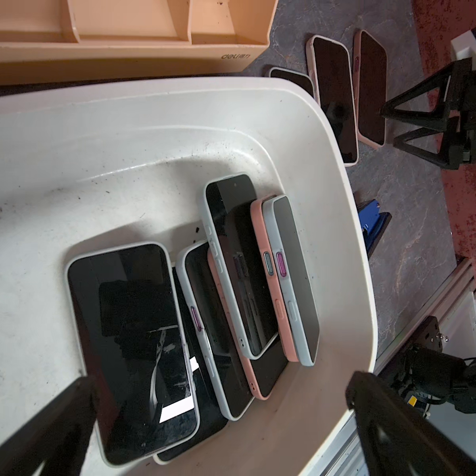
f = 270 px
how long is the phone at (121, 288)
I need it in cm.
15.2 cm

